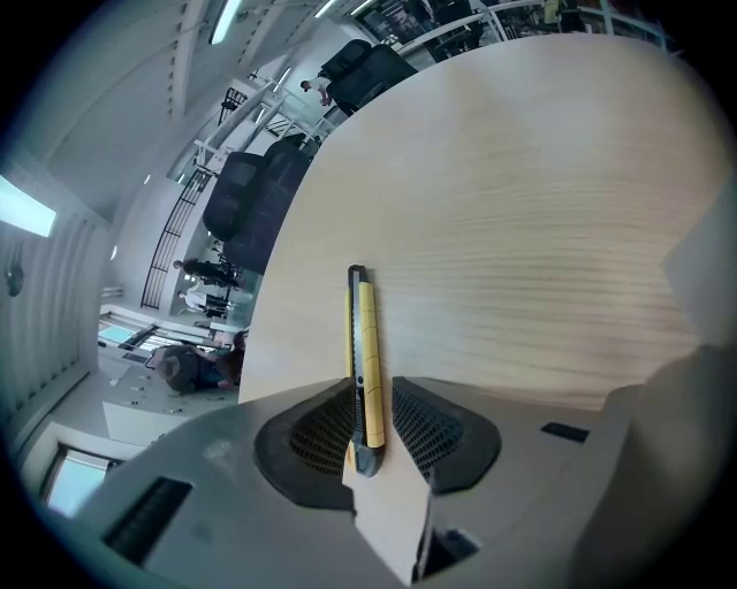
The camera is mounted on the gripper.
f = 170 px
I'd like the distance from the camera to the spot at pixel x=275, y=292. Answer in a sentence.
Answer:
The spot at pixel x=275, y=292 sits 12.8 inches from the camera.
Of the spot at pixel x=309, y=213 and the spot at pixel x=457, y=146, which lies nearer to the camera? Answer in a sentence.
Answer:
Comparing the spot at pixel x=309, y=213 and the spot at pixel x=457, y=146, the smaller distance from the camera belongs to the spot at pixel x=457, y=146.
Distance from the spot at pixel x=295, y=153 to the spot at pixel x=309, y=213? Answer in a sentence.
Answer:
The spot at pixel x=295, y=153 lies at a distance from the spot at pixel x=309, y=213 of about 16.6 inches.
